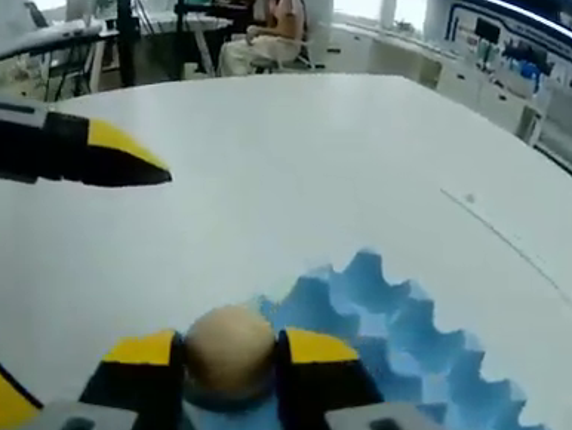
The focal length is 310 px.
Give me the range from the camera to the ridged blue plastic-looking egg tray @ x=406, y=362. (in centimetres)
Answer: 14.8 cm.
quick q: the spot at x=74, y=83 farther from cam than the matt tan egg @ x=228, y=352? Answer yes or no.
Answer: Yes.
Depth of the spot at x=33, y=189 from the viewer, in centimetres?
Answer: 22.0 cm.
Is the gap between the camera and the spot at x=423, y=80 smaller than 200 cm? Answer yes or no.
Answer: No.
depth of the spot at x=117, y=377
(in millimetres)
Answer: 65 mm.
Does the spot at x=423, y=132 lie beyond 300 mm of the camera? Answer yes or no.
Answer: Yes.
